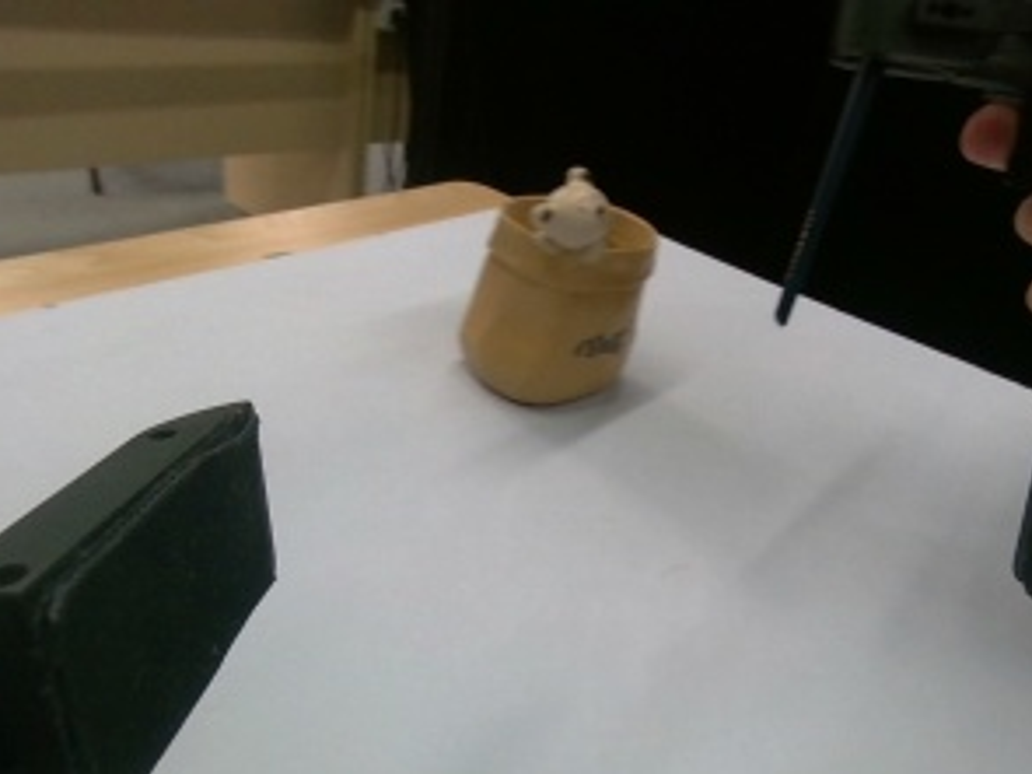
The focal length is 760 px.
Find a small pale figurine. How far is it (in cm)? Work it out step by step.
Pixel: (571, 218)
Opposite edges: (551, 194), (602, 241)
Apparent size = sqrt((602 - 551)**2 + (241 - 194)**2) = 69 px
Actual size ~ 2.8 cm
Distance = focal length * actual size / apparent size = 760 * 2.8 / 69 = 30.8 cm
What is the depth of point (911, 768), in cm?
22.8
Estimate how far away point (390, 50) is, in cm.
176.7
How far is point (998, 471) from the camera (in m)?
0.38
